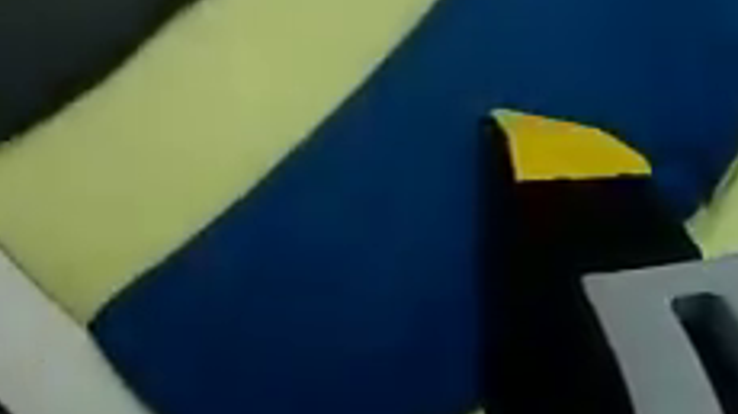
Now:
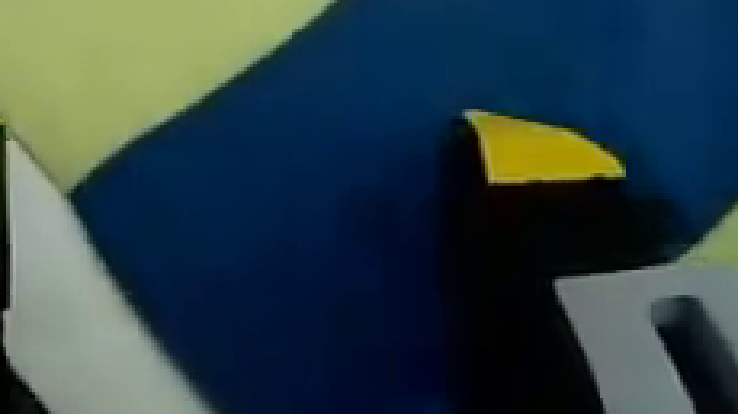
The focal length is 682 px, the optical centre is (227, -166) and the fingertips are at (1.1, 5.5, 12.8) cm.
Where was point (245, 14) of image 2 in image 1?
[221, 167]
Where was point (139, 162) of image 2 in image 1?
[146, 293]
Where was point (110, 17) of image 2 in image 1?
[108, 188]
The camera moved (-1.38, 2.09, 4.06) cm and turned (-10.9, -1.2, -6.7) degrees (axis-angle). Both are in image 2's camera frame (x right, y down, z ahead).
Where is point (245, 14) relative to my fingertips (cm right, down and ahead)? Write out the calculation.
Same point in image 1: (221, 167)
Lens distortion: too large to triangulate
Estimated depth ≈ 15.6 cm
Right of the camera = (x − centre x) × depth / focal length = (245 − 227) × 15.6 / 682 = 0.4 cm
Down from the camera = (y − centre y) × depth / focal length = (14 − (-166)) × 15.6 / 682 = 4.1 cm
Offset = (right, down, depth) − fingertips = (0.4, 4.1, 15.6) − (1.1, 5.5, 12.8) = (-0.7, -1.4, 2.8) cm
Between the fingers? no
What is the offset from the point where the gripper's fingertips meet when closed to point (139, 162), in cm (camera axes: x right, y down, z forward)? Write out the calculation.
Same point in image 1: (146, 293)
Lens distortion: too large to triangulate
Estimated depth ≈ 13.4 cm
Right of the camera ≈ -1.9 cm
Down from the camera ≈ 7.1 cm
Offset = (right, down, depth) − fingertips = (-1.9, 7.1, 13.4) − (1.1, 5.5, 12.8) = (-3.0, 1.6, 0.6) cm
Between the fingers? maybe
